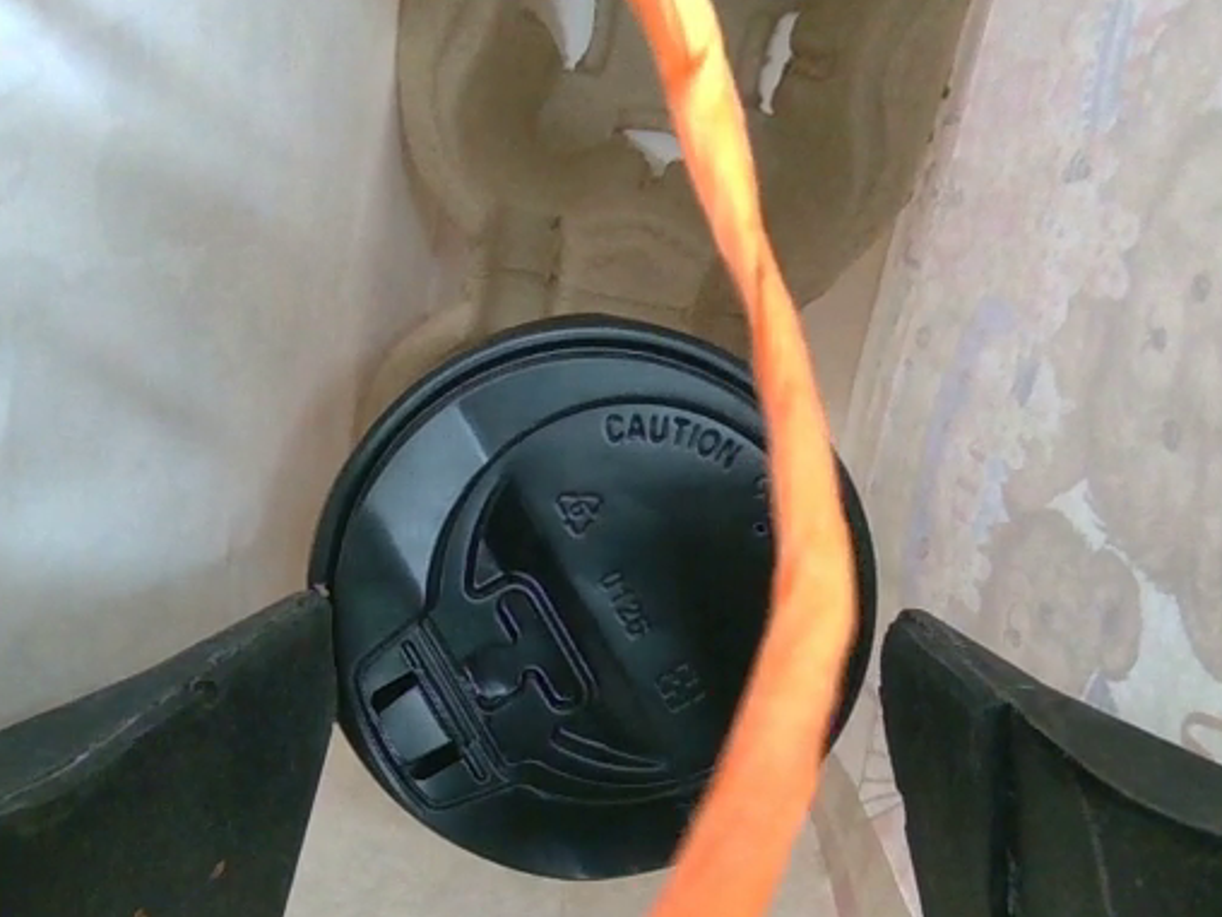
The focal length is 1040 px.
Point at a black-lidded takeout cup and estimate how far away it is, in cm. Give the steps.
Location: (528, 552)
Endpoints: (473, 854), (606, 319)
Span in pixels = √((606 − 473)² + (854 − 319)²) = 551 px
Actual span ≈ 7.9 cm
Distance = focal length × actual span ÷ span in pixels = 1040 × 7.9 ÷ 551 = 14.9 cm
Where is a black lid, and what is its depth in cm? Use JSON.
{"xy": [588, 564], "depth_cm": 14.4}
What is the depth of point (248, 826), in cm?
11.8
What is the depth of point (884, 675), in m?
0.144
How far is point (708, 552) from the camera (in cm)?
14.1
